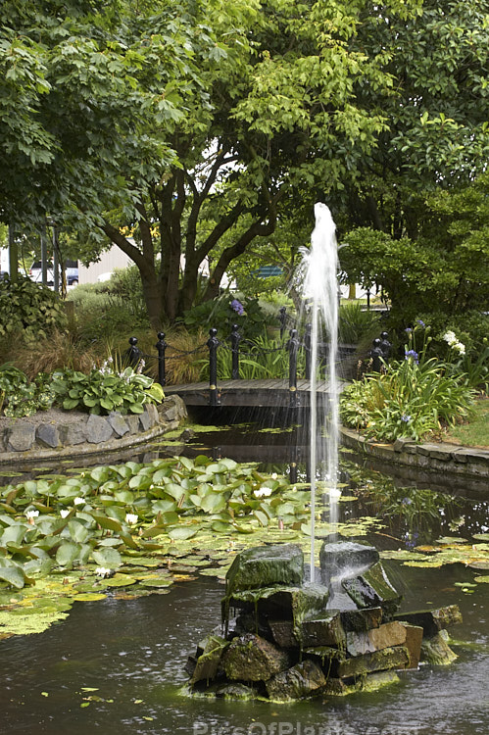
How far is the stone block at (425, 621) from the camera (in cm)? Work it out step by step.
Edge pixels: (394, 619), (459, 608)
Physical size ≈ 34.9 cm
Apparent size = √((459 − 394)² + (619 − 608)²) = 66 px
Focal length ≈ 840 px
Depth = focal length × physical size / apparent size = 840 × 34.9 / 66 = 444.2 cm
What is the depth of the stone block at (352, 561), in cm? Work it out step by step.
Edge pixels: (320, 574), (378, 552)
Physical size ≈ 34.4 cm
Apparent size = √((378 − 320)² + (574 − 552)²) = 62 px
Depth = focal length × physical size / apparent size = 840 × 34.4 / 62 = 466.1 cm
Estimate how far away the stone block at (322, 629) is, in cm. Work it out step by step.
Edge pixels: (299, 632), (345, 632)
Physical size ≈ 21.8 cm
Apparent size = 345 − 299 = 46 px
Depth = focal length × physical size / apparent size = 840 × 21.8 / 46 = 398.1 cm
